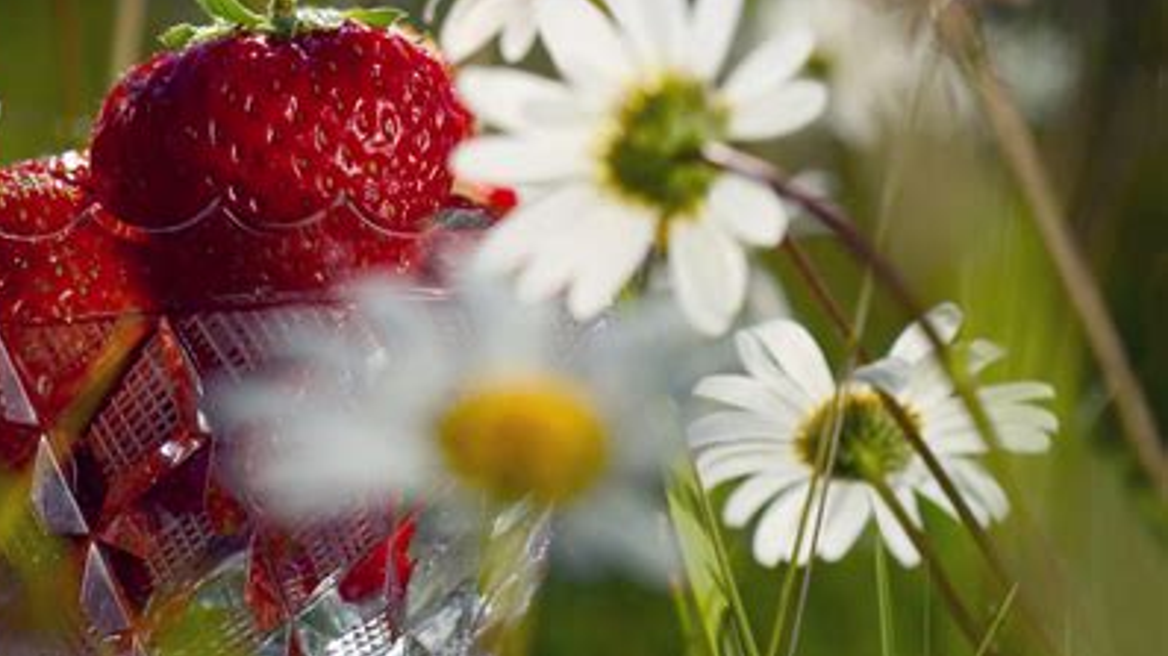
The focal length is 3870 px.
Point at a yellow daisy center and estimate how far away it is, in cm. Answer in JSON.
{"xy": [525, 439], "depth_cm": 33.7}
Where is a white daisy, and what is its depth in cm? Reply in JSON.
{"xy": [469, 413], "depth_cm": 33.3}
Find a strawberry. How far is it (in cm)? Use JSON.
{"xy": [280, 139], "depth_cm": 35.3}
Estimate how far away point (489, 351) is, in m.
0.34
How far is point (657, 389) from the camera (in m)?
0.33
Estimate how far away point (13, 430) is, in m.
0.34
